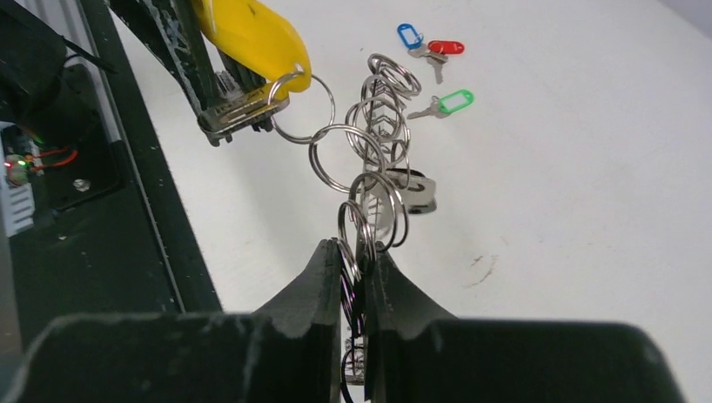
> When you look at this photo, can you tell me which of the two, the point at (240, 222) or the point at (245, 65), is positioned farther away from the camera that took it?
The point at (240, 222)
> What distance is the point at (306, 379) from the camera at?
5.1 cm
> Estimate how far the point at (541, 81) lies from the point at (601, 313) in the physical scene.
28.3 cm
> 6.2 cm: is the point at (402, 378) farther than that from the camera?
No
